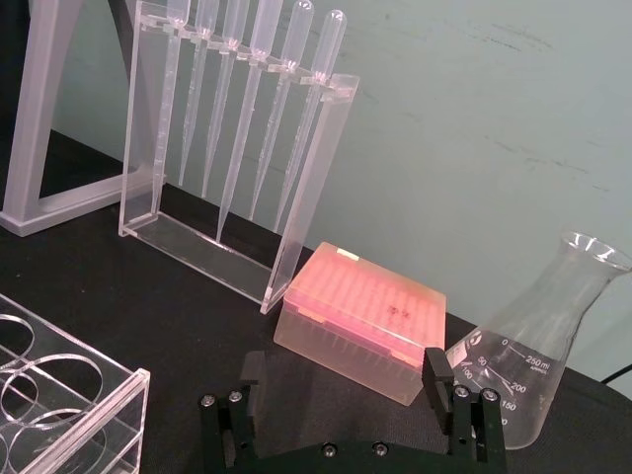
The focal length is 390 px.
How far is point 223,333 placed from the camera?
286mm

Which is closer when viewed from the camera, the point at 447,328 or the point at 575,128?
the point at 447,328

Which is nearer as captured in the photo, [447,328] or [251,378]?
[251,378]

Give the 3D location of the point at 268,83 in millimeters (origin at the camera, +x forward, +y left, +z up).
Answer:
(660, 80, 263)

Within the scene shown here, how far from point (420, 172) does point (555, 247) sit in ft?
0.791

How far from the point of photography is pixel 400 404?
0.917ft

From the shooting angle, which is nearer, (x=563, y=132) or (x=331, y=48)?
(x=331, y=48)

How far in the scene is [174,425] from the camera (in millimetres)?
218

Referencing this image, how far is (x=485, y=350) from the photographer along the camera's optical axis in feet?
0.863

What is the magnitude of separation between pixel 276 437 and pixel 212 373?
5.8 cm

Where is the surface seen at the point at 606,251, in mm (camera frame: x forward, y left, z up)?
(242, -183, -8)

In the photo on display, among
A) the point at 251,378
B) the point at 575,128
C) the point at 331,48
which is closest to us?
the point at 251,378

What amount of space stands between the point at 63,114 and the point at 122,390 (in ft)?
2.961

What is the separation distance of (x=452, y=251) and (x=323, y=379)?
1.473 feet

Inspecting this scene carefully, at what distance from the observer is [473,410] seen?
0.138 m

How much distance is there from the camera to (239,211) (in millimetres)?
784

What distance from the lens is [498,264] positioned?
642 millimetres

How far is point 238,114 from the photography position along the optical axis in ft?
2.314

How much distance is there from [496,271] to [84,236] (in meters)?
0.595

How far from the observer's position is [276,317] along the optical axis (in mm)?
316

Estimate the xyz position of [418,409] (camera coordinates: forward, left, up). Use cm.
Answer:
(28.1, -7.5, -12.5)

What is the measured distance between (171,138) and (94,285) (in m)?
0.554

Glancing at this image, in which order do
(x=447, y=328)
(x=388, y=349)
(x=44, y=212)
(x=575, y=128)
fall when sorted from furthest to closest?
1. (x=575, y=128)
2. (x=447, y=328)
3. (x=44, y=212)
4. (x=388, y=349)
